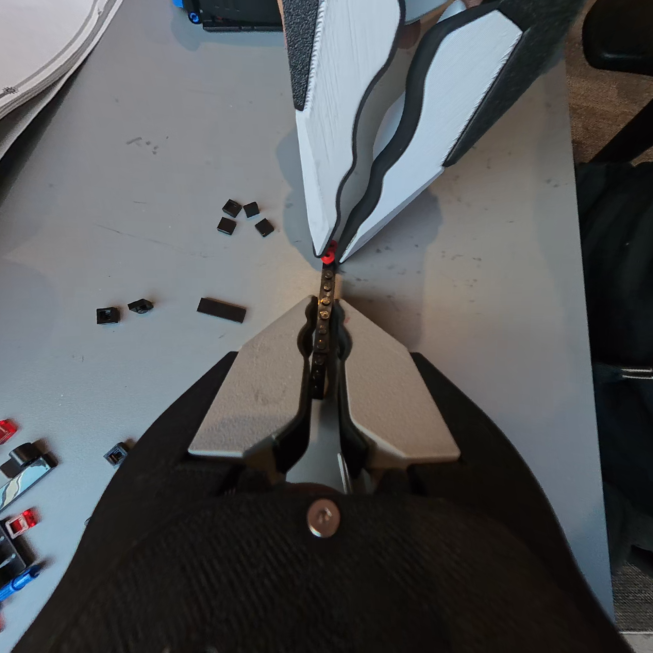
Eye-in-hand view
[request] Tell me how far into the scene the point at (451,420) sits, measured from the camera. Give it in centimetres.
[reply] Approximately 7.2 cm.
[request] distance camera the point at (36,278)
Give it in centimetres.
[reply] Depth: 14.1 cm.
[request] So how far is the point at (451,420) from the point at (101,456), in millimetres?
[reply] I'd say 156 mm.
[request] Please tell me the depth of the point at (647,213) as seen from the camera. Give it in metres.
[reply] 0.206 m.
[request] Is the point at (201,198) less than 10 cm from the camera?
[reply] nope
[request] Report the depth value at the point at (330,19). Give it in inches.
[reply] It's 3.2 in away.
